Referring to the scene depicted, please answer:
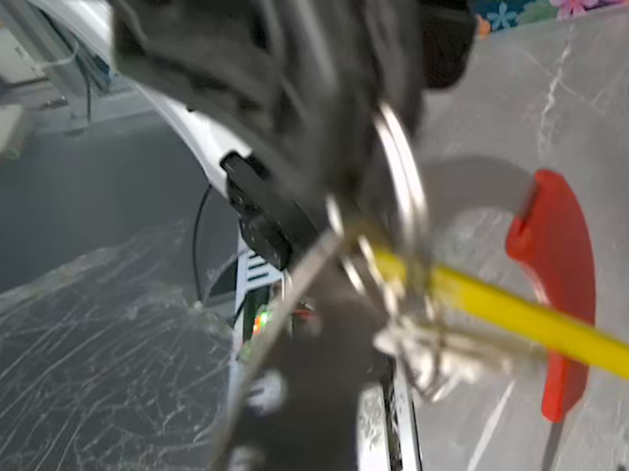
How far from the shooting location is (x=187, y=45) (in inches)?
4.14

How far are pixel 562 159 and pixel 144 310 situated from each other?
1.196 feet

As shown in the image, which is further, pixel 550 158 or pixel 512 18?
pixel 512 18

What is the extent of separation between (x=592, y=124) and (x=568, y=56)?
0.10 meters

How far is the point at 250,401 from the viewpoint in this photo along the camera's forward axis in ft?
0.28

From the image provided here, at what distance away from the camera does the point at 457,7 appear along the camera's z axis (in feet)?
0.45

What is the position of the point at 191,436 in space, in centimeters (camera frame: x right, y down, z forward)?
(-7.3, 12.7, 48.6)

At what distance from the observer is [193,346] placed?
1.737ft

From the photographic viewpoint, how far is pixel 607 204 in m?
0.47

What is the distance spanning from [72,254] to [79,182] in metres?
0.08

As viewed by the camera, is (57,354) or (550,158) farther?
(57,354)

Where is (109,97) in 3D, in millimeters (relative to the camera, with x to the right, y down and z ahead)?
(-199, -141, 744)

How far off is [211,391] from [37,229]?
0.25 metres

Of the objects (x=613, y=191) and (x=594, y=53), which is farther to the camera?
(x=594, y=53)

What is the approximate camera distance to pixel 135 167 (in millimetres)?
669

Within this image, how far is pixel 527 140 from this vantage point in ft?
1.77

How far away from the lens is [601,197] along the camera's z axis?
474mm
